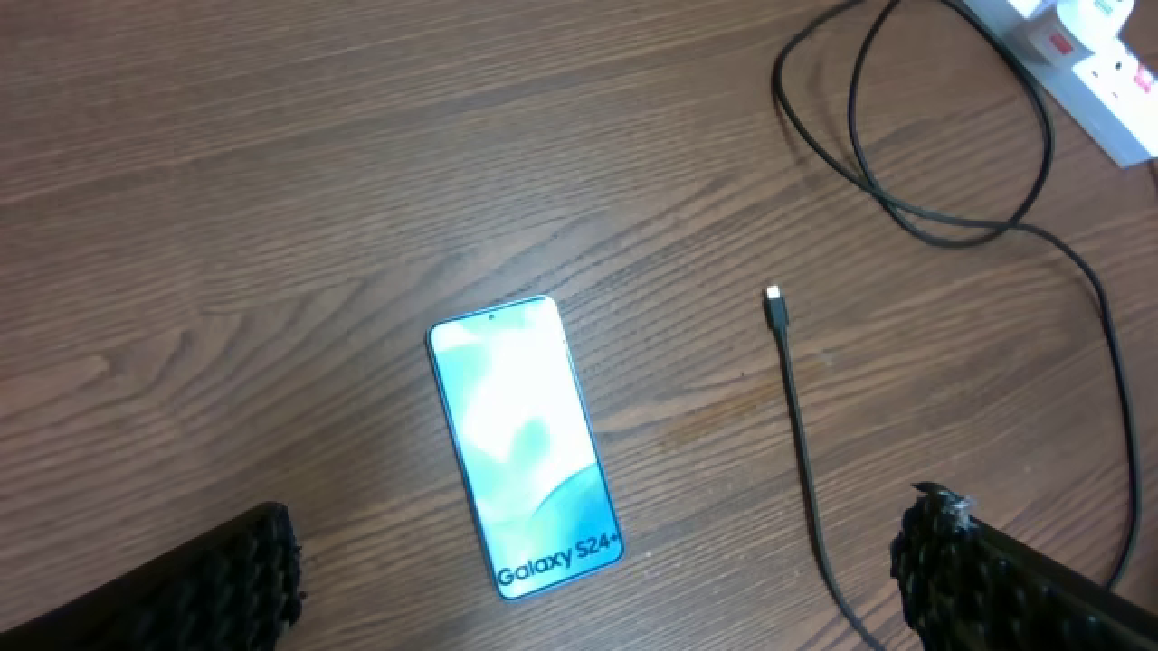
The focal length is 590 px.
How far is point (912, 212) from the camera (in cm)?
41.5
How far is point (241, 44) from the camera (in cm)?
33.3
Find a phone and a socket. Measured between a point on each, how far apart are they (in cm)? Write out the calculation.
Phone: pixel (500, 355), depth ≈ 33.3 cm
Socket: pixel (1108, 93), depth ≈ 44.4 cm
Difference across the image ≈ 48.8 cm
Depth difference = 44.4 − 33.3 = 11.1 cm
Straight-line distance = √(difference across the image² + depth difference²) = √(48.8² + 11.1²) = 50.0 cm
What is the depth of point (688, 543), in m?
0.351
